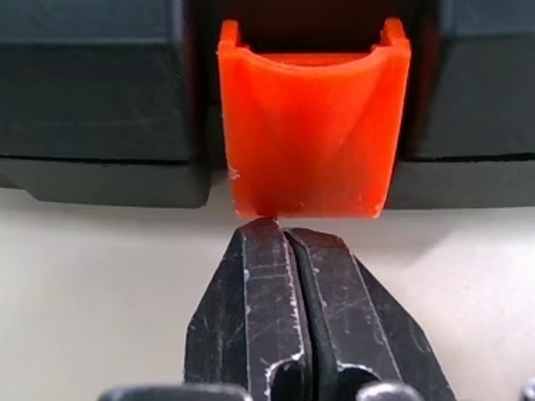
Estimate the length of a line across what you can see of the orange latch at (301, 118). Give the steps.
Actual size ≈ 2.7 cm
Opposite edges: (223, 119), (403, 117)
Size in the image = √((403 - 223)² + (119 - 117)²) = 180 px
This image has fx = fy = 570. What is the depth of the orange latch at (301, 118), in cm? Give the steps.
Distance from the camera = focal length × actual size / size in the image = 570 × 2.7 / 180 = 8.6 cm
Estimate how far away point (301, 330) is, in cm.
6.7
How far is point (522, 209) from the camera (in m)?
0.119
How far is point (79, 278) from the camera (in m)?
0.126
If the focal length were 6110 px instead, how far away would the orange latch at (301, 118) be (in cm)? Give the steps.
Distance from the camera = focal length × actual size / size in the image = 6110 × 2.7 / 180 = 91.7 cm
